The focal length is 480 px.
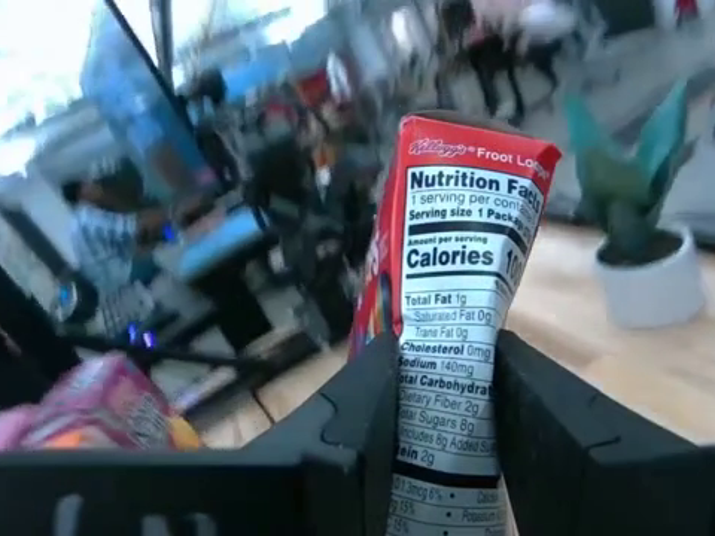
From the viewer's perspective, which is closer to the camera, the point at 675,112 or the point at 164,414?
the point at 164,414

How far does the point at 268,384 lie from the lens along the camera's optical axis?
0.770 meters

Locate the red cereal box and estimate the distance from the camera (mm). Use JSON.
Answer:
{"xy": [462, 283], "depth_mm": 97}

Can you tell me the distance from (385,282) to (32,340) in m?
0.706

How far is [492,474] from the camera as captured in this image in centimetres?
9.0

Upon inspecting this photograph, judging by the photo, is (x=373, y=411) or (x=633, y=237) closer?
(x=373, y=411)

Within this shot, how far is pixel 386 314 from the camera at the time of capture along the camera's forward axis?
0.104m

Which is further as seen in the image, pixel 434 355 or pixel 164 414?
pixel 164 414

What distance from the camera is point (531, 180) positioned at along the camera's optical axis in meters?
0.099

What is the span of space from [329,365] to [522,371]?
65.8cm

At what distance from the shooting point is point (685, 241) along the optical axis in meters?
0.438

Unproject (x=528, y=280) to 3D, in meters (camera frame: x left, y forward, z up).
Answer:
(-0.237, 0.655, -0.018)

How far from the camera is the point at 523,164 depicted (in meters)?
0.100

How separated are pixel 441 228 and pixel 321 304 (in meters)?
0.666

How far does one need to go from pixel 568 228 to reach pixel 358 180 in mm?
380

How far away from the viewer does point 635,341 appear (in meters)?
0.458

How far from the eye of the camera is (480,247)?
98 millimetres

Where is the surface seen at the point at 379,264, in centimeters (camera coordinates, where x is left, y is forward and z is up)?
(-0.5, 11.5, 0.1)
